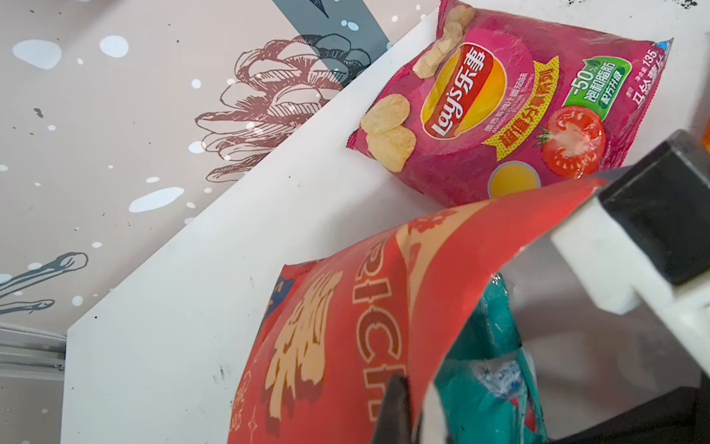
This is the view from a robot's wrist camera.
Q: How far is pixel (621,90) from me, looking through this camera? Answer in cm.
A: 27.0 cm
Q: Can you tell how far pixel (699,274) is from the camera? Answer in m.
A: 0.093 m
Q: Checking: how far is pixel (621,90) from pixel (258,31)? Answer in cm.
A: 38.8 cm
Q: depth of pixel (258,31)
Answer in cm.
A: 46.0 cm
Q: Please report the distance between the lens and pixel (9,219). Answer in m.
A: 0.515 m
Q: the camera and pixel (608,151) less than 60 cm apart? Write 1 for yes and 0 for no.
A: 1
